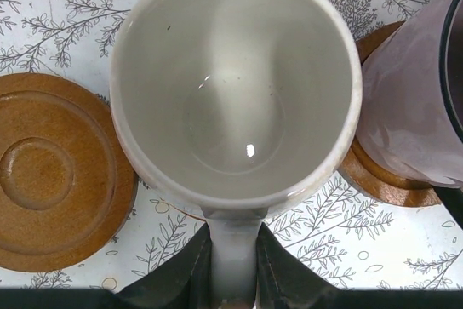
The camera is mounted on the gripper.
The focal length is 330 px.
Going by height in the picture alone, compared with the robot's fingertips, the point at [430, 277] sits lower.
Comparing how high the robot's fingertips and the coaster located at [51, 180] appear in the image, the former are lower.
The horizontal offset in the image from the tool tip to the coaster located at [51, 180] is 103 mm to the left.
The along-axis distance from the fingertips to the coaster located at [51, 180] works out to 40 mm.
